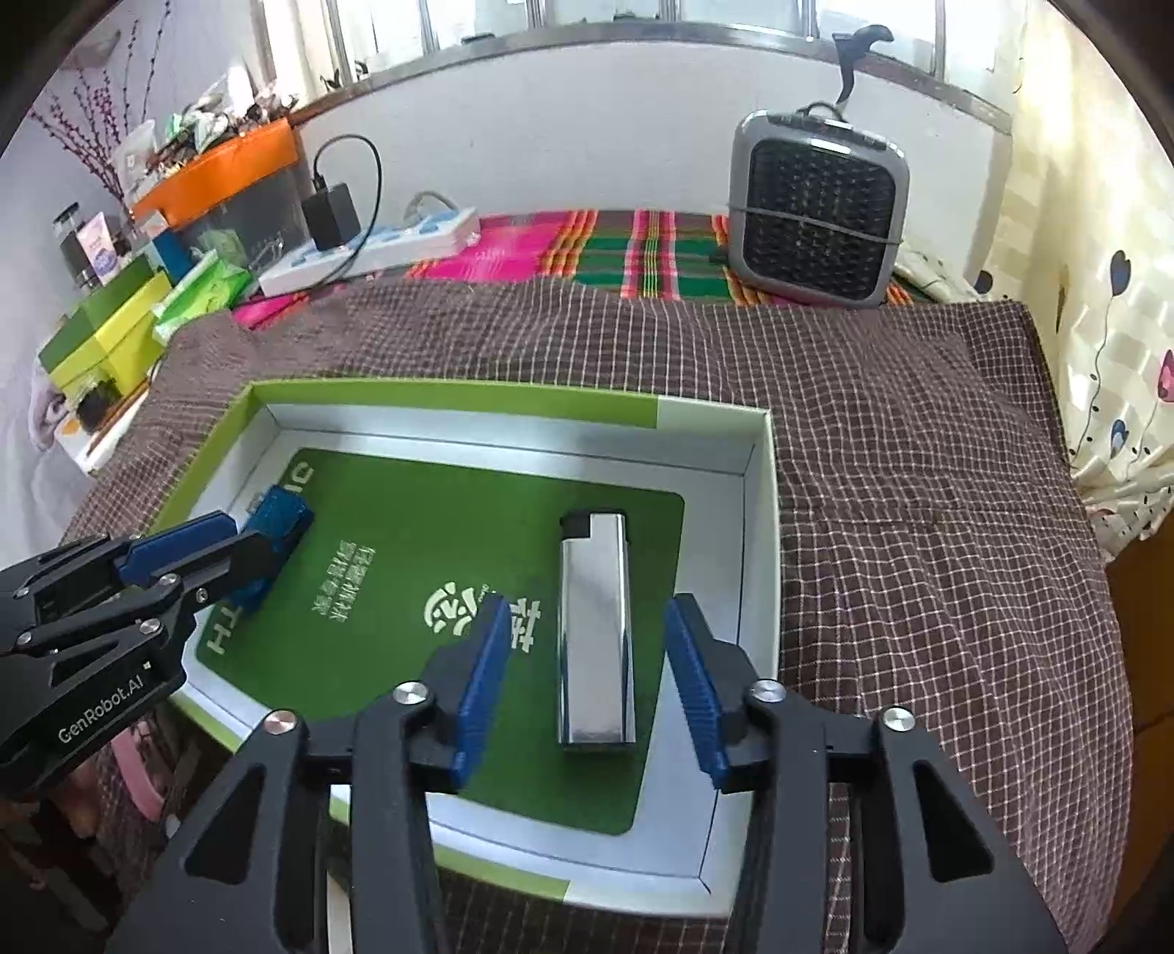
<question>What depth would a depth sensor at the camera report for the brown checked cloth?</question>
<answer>16.2cm</answer>
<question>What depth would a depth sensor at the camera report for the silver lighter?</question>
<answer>12.7cm</answer>
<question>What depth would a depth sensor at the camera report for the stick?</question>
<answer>15.3cm</answer>
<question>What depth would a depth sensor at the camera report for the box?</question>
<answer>12.8cm</answer>
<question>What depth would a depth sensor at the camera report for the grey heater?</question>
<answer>21.0cm</answer>
